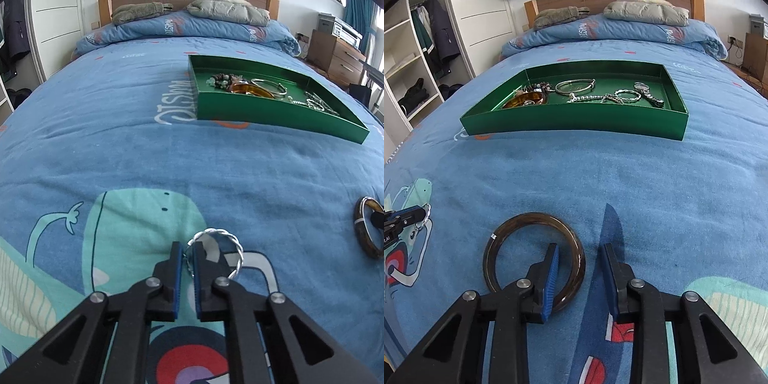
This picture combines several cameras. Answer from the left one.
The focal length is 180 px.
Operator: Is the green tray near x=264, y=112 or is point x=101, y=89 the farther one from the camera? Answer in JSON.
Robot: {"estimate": "point x=101, y=89"}
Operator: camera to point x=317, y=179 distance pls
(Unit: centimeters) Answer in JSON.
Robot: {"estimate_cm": 15.3}
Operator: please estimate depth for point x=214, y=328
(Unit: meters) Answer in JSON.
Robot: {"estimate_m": 0.090}
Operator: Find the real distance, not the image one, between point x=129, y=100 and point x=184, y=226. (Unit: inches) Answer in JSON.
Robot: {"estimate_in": 8.1}
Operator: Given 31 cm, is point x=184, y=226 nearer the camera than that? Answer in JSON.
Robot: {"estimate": true}
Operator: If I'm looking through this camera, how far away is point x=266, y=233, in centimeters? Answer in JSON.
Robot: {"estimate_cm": 12.4}
